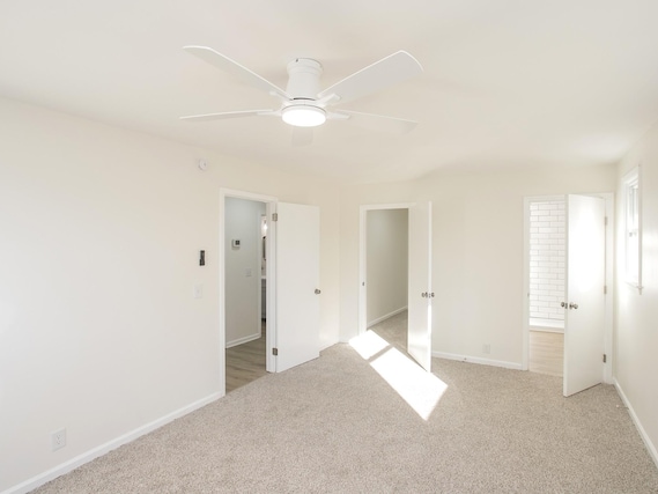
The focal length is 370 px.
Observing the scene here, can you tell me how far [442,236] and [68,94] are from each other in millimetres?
3914

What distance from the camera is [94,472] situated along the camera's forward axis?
8.01ft

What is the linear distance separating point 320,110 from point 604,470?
2819 millimetres

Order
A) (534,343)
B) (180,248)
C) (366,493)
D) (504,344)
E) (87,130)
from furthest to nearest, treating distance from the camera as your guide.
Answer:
(534,343) → (504,344) → (180,248) → (87,130) → (366,493)

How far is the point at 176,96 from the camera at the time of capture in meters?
2.15

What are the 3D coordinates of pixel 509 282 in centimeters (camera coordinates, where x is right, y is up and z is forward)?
(212, -42, 423)

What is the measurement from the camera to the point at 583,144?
3.00 meters

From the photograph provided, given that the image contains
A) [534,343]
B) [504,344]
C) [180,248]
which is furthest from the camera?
[534,343]

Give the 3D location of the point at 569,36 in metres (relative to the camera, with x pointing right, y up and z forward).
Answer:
(0.97, 0.85, 1.45)

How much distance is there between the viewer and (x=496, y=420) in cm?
298

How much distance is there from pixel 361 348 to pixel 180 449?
2796mm

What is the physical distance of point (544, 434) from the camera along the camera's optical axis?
2751 millimetres

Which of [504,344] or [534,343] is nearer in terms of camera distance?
[504,344]

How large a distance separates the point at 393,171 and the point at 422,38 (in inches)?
112

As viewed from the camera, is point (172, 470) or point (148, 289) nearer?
point (172, 470)

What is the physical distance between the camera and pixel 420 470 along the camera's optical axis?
92.6 inches

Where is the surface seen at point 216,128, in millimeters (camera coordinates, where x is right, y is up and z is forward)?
(-830, 877, 2763)

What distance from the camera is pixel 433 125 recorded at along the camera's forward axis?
259 centimetres

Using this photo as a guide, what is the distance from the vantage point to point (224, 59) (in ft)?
4.06

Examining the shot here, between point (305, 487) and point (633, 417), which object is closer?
point (305, 487)

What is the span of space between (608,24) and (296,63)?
126 centimetres

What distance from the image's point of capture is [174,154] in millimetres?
3121

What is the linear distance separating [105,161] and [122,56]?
47.0 inches
